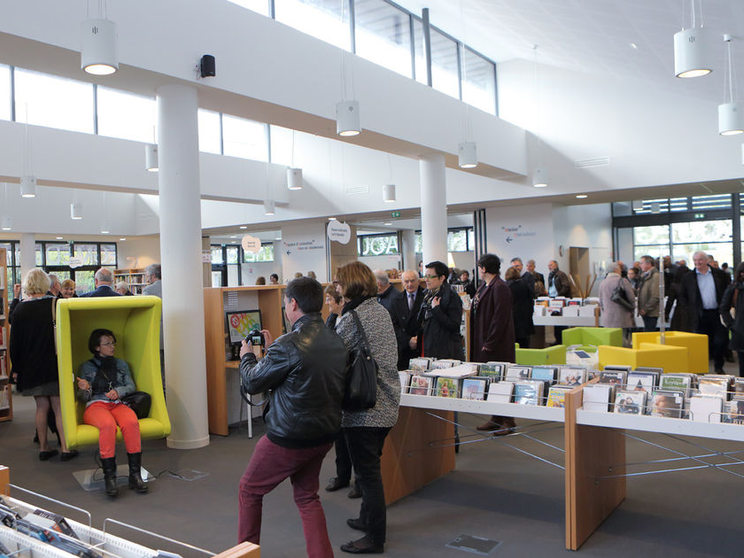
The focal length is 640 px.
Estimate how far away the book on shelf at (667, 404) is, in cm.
332.0
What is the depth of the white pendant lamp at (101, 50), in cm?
431.2
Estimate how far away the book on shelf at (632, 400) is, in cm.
341.8
